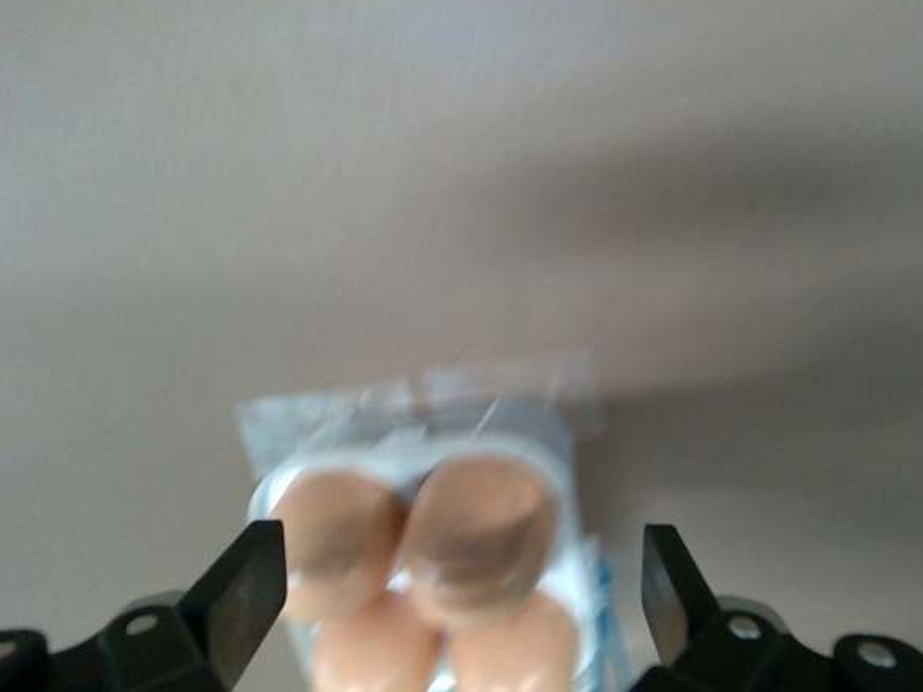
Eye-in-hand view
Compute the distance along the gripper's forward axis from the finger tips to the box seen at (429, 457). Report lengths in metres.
About 0.014 m.

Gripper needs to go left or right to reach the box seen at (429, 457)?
Left.

